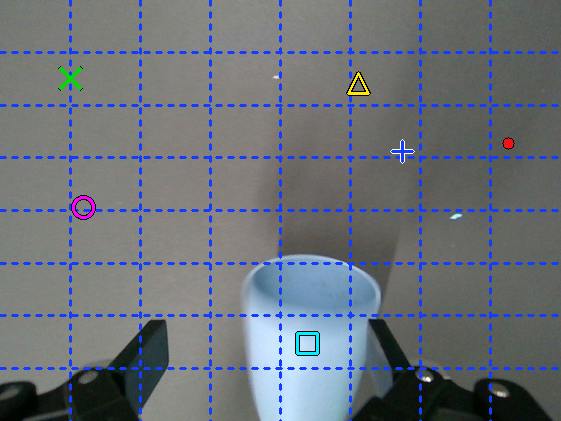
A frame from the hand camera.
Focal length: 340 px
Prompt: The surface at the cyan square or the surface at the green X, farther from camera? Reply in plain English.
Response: Of the surface at the cyan square and the surface at the green X, the camera is farther from the surface at the green X.

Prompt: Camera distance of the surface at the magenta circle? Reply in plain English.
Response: The estimated depth of the surface at the magenta circle from the camera is 24.8 cm.

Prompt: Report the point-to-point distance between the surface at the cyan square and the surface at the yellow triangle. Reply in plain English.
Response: The real-world distance between the surface at the cyan square and the surface at the yellow triangle is approximately 16.9 cm.

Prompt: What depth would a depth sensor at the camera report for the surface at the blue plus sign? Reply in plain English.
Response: The surface at the blue plus sign appears at a camera distance of 23.3 cm.

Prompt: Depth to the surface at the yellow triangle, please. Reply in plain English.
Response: The camera is separated from the surface at the yellow triangle by 22.8 cm.

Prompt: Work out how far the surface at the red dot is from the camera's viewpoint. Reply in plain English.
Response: The z-distance from the camera to the surface at the red dot is 22.8 cm.

